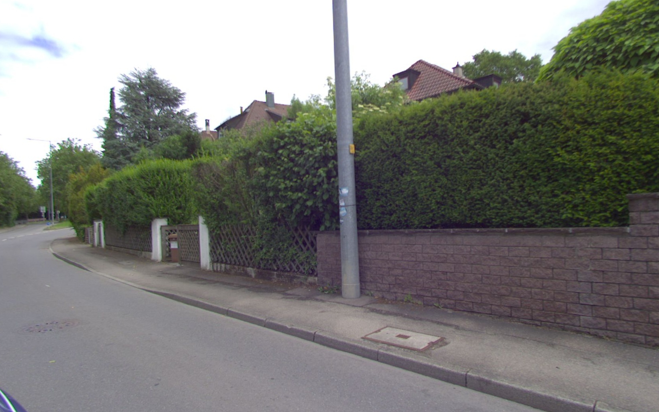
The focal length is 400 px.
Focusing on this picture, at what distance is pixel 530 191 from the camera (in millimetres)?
5164

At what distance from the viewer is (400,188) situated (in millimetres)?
6412

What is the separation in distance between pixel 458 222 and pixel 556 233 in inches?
49.2

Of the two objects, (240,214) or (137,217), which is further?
(137,217)

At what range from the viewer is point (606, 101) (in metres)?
4.66

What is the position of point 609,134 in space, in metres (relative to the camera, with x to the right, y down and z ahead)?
(3.24, -0.80, 4.64)

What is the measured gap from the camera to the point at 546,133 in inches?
195

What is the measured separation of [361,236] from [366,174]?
3.43 ft

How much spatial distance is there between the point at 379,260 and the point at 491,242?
6.21ft

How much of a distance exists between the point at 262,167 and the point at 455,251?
15.0 feet

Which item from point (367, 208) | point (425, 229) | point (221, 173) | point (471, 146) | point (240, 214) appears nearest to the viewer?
point (471, 146)

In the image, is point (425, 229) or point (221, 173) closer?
point (425, 229)

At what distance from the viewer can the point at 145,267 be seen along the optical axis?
11.4 metres

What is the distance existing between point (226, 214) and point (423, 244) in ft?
20.3

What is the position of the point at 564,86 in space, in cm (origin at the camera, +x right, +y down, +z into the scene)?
(289, -143, 494)

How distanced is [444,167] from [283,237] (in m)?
3.78

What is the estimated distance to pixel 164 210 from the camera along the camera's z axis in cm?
1386

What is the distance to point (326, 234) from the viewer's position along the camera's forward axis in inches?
293

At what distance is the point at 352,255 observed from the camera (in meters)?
6.61

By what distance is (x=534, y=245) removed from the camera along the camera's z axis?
4941 millimetres

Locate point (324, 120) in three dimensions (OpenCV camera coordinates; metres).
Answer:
(-0.08, -1.53, 7.43)

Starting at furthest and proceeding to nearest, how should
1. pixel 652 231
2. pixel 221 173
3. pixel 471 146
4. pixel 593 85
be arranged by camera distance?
pixel 221 173
pixel 471 146
pixel 593 85
pixel 652 231

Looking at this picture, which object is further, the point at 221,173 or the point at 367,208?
the point at 221,173
